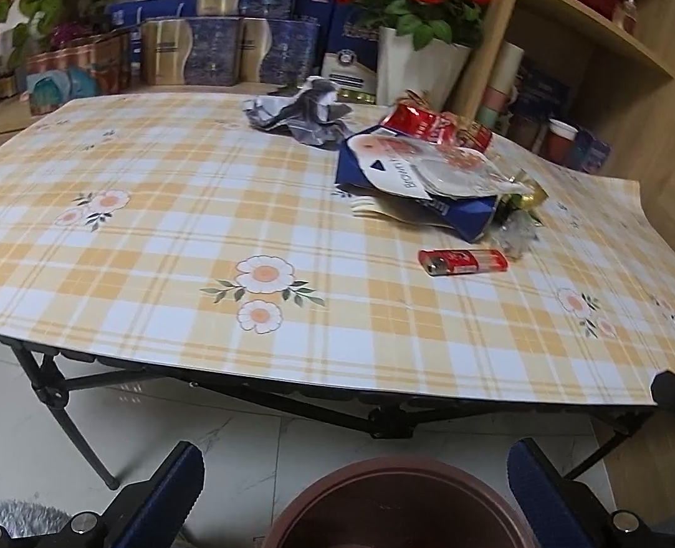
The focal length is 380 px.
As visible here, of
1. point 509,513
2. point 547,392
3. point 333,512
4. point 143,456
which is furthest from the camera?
point 143,456

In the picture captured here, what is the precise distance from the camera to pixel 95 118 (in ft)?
1.537

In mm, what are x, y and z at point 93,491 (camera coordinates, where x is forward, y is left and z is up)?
(492, 440, -359)

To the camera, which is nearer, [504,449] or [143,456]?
[143,456]

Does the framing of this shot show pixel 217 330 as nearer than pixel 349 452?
Yes

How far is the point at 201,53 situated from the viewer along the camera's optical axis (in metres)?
0.717

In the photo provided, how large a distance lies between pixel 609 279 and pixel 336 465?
0.544 metres

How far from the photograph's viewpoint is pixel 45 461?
50.1 cm

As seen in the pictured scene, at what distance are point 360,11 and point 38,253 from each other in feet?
2.274

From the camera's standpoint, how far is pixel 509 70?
618 mm

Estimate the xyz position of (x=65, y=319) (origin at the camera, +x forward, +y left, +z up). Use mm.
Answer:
(192, 168, -21)

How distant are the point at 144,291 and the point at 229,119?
0.351 metres

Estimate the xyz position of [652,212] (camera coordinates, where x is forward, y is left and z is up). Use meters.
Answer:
(0.694, -0.754, 0.188)

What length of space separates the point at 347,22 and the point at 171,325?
2.772 feet

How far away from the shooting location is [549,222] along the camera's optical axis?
0.431 m

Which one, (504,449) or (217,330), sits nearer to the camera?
(217,330)

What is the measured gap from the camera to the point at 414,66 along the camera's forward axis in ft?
2.021

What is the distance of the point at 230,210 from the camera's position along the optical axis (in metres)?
0.305

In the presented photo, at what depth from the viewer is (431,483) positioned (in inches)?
12.77

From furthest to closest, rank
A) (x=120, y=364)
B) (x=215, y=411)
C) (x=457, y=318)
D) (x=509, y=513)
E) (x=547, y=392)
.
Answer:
(x=215, y=411) → (x=509, y=513) → (x=457, y=318) → (x=547, y=392) → (x=120, y=364)

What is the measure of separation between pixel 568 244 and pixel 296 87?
67.8 cm

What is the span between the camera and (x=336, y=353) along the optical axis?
21.1 cm

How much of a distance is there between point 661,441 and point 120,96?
1285 millimetres
